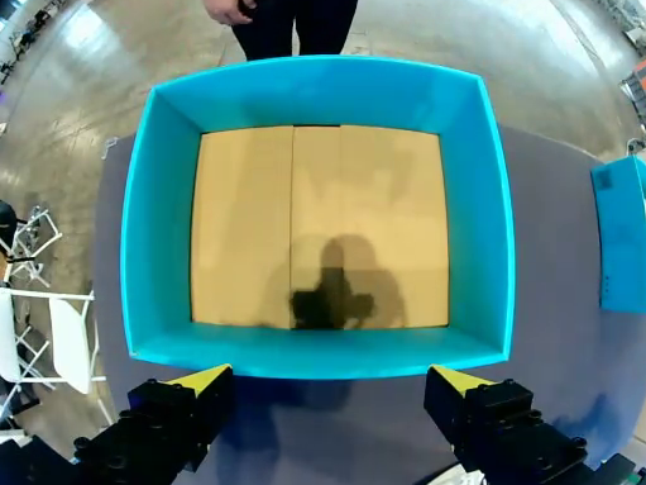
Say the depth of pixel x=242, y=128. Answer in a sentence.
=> The estimated depth of pixel x=242, y=128 from the camera is 35.6 centimetres.
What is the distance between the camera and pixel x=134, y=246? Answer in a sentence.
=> The distance from the camera to pixel x=134, y=246 is 22.2 centimetres.
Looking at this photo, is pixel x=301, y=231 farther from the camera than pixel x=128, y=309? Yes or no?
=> Yes.
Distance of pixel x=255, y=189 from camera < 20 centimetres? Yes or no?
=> No.
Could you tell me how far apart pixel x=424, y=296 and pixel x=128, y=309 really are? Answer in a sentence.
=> The distance from pixel x=424, y=296 to pixel x=128, y=309 is 34.7 centimetres.
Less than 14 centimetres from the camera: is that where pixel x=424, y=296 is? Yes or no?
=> No.
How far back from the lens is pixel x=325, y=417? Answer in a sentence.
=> By my estimate, pixel x=325, y=417 is 32.0 centimetres from the camera.
